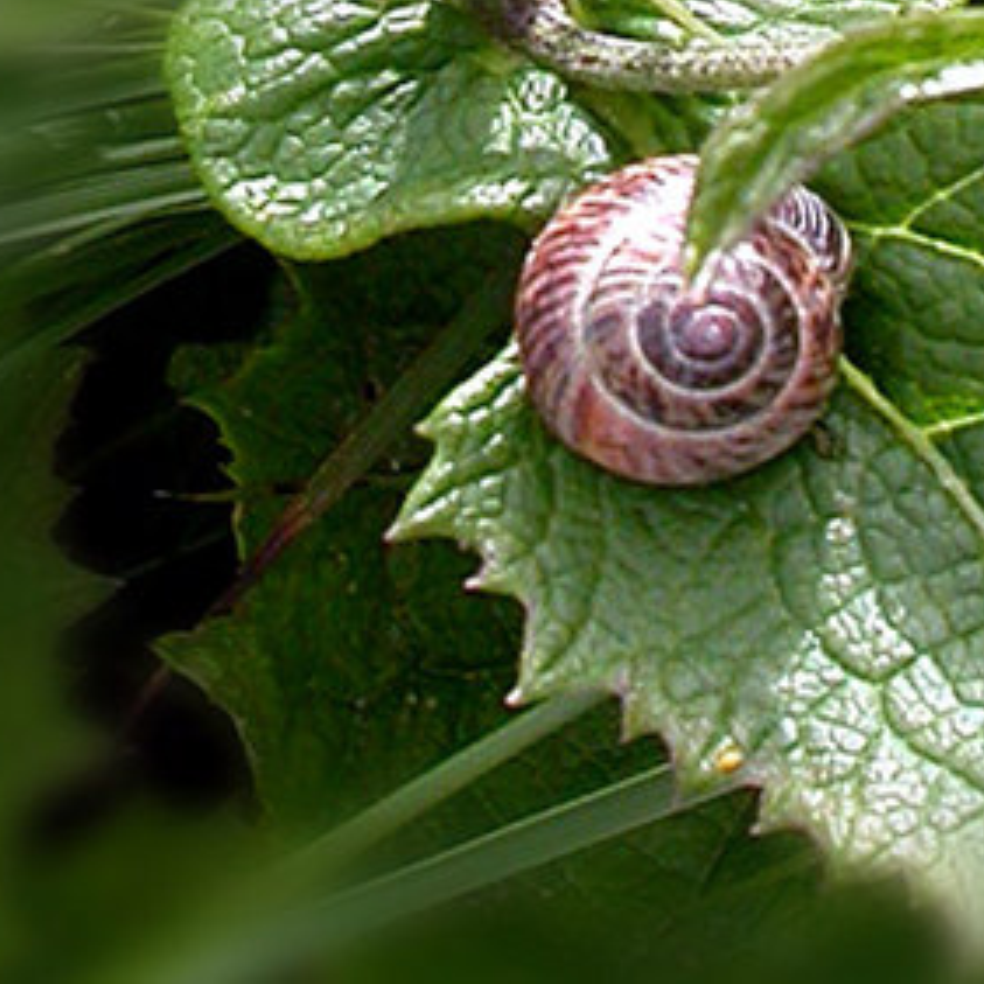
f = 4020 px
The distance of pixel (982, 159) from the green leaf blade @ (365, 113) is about 4 cm.
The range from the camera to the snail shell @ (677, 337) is 23 cm.
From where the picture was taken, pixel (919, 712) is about 23 cm away.
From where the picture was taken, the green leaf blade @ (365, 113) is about 24 cm away.
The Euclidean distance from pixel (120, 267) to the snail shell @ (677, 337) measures 4 cm.
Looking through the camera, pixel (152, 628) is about 26 cm away.
